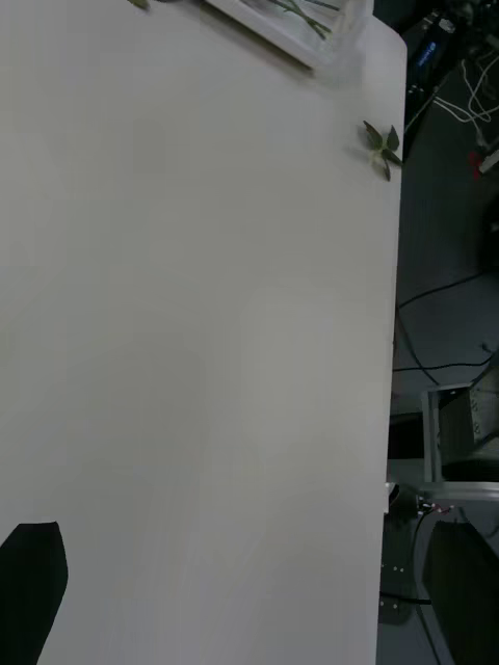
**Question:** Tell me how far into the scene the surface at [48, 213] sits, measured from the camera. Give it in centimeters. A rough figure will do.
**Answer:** It's about 40 centimeters away.

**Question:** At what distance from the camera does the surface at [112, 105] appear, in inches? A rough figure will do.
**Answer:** Approximately 19 inches.

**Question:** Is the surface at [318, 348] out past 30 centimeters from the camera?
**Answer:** yes

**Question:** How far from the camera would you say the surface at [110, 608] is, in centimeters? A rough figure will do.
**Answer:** Approximately 29 centimeters.

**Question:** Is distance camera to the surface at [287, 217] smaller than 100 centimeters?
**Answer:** yes

